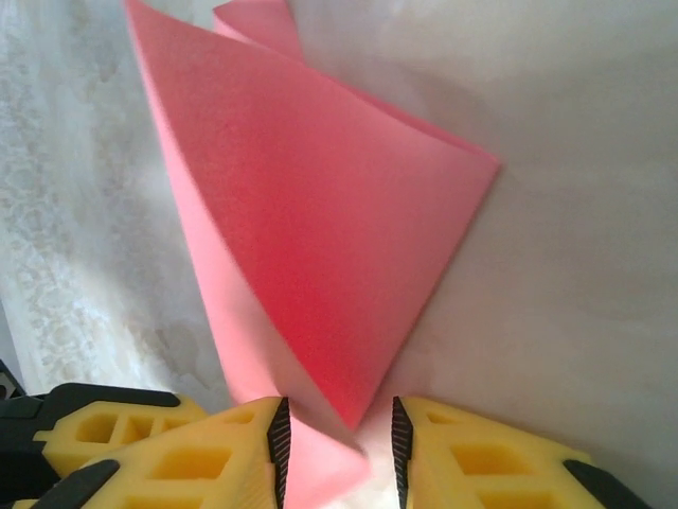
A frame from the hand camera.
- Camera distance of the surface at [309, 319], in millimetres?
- Around 98 mm.
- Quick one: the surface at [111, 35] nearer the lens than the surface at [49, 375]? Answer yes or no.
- Yes.
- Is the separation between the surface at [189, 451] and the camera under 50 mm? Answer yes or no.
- No.
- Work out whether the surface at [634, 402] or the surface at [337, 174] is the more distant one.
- The surface at [337, 174].
